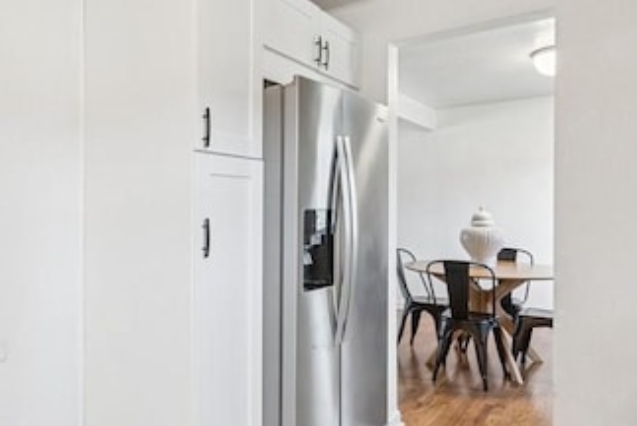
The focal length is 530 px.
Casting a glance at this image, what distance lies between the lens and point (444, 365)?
4406 millimetres

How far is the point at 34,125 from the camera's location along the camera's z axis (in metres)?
2.00

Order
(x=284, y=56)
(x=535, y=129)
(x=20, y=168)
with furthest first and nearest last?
(x=535, y=129)
(x=284, y=56)
(x=20, y=168)

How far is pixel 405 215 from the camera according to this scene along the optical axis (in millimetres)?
7388

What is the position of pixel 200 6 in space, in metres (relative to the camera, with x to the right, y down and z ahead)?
(-0.44, -0.76, 1.87)

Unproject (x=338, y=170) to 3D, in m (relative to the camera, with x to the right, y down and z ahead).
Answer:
(0.07, -0.19, 2.39)

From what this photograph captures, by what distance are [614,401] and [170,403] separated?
6.37 feet

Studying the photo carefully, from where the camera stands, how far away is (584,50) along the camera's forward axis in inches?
101

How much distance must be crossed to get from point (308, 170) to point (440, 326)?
8.39 ft

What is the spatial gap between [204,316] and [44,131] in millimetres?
1019

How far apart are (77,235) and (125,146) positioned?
0.47m

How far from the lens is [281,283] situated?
2228 millimetres

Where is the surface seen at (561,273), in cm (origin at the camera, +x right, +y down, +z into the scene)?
(110, 27, 263)

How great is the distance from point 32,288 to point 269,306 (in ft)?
3.21

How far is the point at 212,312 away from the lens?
6.48ft

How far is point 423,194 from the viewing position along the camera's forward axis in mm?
7252

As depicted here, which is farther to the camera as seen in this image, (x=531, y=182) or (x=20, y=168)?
(x=531, y=182)

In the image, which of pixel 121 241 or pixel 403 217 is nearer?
pixel 121 241

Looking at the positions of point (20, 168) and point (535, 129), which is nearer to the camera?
point (20, 168)

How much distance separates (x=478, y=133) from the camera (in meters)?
6.88

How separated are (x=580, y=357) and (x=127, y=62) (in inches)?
94.4

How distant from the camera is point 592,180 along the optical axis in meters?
2.57

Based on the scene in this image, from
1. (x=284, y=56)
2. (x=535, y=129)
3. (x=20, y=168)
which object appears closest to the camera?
(x=20, y=168)
